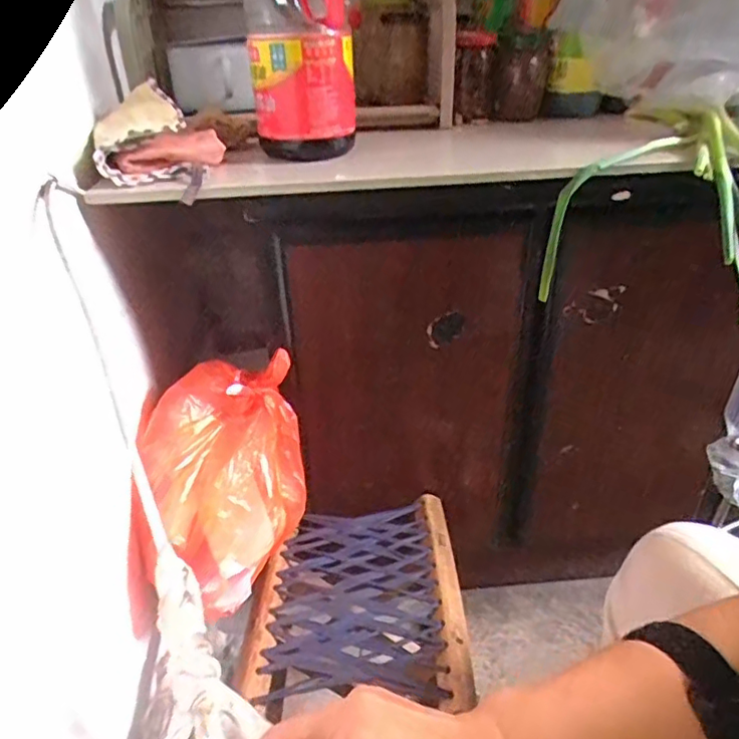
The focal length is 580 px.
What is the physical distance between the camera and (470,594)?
3.192 feet

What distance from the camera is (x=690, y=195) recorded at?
23.47 inches

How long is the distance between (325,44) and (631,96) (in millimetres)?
433

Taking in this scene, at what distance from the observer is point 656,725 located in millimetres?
264

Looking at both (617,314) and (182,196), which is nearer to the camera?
(182,196)

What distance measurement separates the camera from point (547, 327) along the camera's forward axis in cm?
72.8

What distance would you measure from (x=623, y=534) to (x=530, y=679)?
257mm

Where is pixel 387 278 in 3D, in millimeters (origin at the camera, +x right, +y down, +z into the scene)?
(22, -112, 718)

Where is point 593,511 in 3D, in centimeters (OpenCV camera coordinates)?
(34.2, 21.6, 88.9)

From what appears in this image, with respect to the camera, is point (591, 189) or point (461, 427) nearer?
point (591, 189)

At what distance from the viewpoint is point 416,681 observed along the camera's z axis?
61.7cm

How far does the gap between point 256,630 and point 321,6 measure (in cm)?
67.7

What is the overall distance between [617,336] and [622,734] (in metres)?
0.55

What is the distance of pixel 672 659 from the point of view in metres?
0.28

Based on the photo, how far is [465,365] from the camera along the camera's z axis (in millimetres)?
798

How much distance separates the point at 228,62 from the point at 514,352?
51.6 cm

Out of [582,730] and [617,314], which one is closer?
[582,730]

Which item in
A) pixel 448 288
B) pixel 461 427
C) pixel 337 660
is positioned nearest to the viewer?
pixel 337 660

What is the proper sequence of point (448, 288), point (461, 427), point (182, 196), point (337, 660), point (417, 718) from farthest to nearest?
point (461, 427) > point (448, 288) > point (337, 660) > point (182, 196) > point (417, 718)

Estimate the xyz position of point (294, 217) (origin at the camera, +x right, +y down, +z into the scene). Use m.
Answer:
(-0.080, -0.163, 0.624)

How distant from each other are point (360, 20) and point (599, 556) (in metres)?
0.87

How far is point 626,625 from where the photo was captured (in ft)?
1.68

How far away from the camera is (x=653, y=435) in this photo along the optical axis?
2.661ft
